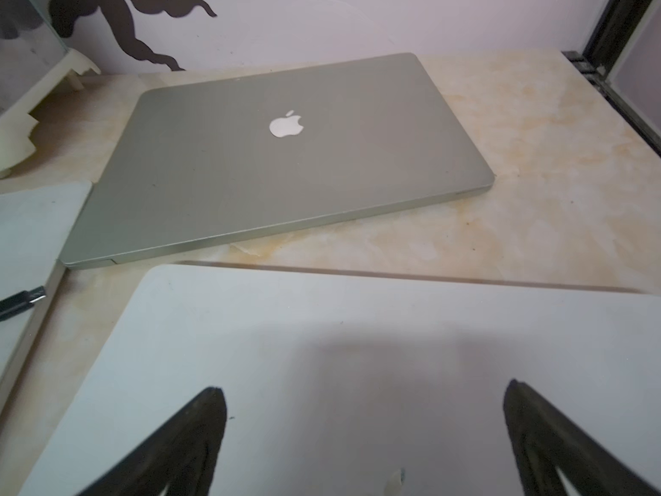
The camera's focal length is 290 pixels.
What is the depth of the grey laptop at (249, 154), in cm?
24.8
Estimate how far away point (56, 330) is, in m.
0.173
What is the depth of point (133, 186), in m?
0.234
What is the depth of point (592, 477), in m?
0.061
